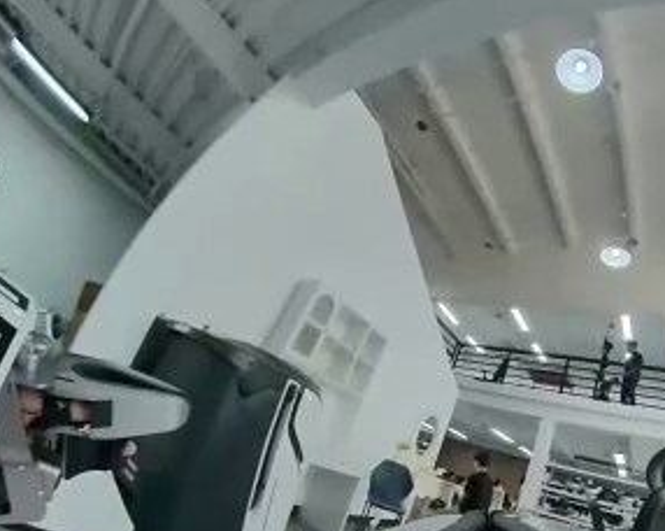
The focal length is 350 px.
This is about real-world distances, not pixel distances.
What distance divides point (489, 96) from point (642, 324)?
5.050 meters

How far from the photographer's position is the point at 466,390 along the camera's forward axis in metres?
6.345

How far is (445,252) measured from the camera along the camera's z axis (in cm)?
808.3

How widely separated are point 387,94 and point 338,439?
17.513ft

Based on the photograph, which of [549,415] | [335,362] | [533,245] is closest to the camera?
[335,362]

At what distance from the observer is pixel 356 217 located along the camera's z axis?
3398 millimetres

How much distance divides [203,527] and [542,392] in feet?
19.399

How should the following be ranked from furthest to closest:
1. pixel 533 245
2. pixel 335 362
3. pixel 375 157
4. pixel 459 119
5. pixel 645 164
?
pixel 533 245 > pixel 459 119 > pixel 645 164 > pixel 375 157 > pixel 335 362

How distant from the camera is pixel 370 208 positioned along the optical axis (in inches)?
137.94

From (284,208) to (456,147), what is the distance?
431.3 centimetres

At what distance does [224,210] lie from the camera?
205.1 centimetres

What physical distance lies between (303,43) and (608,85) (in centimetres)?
420.7

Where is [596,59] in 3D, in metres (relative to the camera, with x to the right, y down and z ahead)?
(2.495, -2.403, 2.843)

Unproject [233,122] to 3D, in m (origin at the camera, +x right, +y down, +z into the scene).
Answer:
(-0.528, -0.717, 1.904)

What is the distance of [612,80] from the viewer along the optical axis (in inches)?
138.33

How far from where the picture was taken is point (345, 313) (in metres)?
3.117

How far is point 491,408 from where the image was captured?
579.3 centimetres

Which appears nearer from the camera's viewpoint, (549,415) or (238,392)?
(238,392)

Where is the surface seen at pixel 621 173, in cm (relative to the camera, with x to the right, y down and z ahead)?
(456.7, -182.2, 448.3)

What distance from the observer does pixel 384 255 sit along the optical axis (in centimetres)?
365.3

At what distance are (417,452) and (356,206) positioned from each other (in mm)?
3150

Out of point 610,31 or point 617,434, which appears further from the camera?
point 617,434

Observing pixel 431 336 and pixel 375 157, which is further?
pixel 431 336
